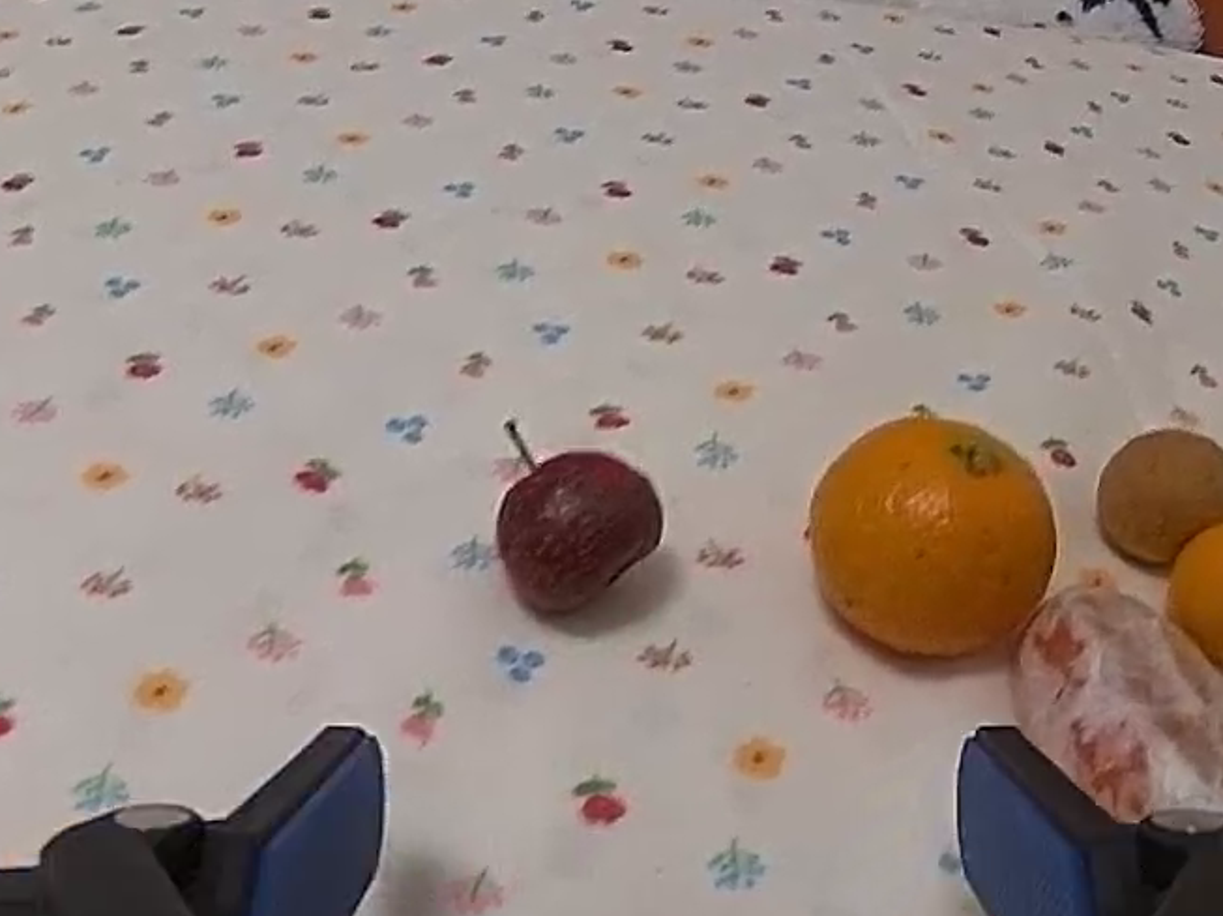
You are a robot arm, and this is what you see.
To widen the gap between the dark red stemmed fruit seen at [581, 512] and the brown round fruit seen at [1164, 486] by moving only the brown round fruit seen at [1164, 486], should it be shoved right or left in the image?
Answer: right
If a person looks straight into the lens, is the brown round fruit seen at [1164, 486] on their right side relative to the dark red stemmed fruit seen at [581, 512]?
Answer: no
